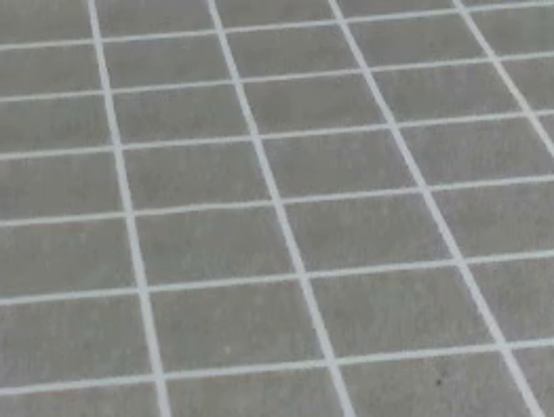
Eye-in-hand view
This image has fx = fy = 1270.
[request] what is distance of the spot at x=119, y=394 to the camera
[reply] 11.4 inches
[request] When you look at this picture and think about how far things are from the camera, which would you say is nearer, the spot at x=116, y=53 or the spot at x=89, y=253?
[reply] The spot at x=89, y=253
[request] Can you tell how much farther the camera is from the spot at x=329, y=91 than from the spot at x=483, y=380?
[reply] 3.9 inches
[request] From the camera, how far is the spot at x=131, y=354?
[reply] 11.9 inches
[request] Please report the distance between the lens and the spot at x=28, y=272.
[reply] 12.8 inches
